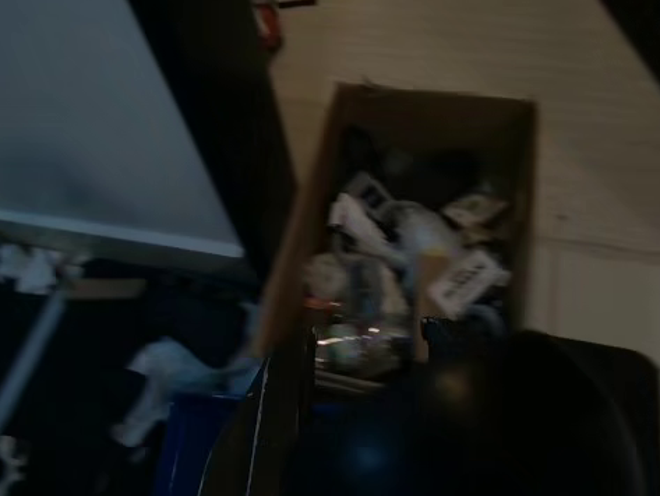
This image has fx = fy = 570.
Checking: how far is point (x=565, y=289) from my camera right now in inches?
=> 32 inches.
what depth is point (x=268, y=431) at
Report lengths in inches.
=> 4 inches.
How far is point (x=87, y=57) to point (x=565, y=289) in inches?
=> 27 inches.
